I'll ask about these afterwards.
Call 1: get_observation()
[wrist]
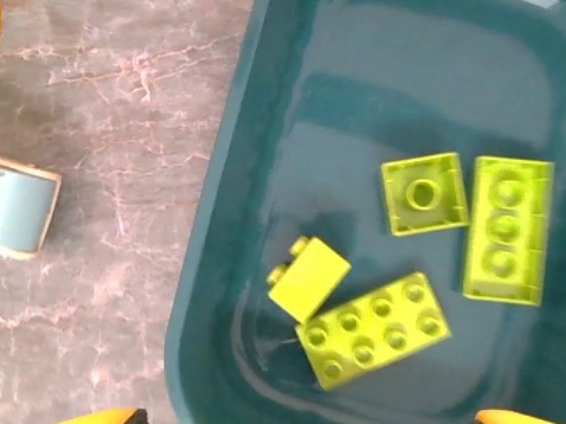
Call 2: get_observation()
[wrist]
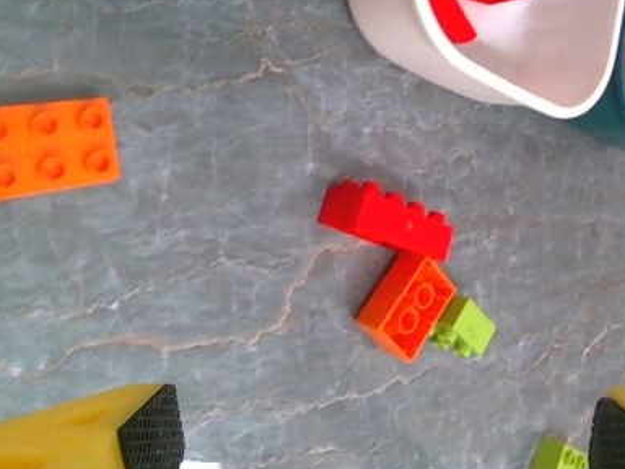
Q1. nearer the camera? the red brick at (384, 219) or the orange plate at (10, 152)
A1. the orange plate

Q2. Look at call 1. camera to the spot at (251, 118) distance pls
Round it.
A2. 9in

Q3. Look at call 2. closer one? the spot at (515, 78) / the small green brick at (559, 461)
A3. the spot at (515, 78)

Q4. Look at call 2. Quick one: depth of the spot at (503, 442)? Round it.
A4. 17in

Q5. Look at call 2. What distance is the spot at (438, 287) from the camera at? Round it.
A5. 14in

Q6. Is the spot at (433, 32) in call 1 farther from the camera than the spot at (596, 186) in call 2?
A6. no

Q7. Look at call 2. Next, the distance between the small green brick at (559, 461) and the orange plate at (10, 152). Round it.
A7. 15in

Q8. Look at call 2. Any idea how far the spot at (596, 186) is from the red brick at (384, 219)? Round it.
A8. 9in

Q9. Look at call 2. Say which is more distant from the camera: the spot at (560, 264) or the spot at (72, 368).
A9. the spot at (560, 264)

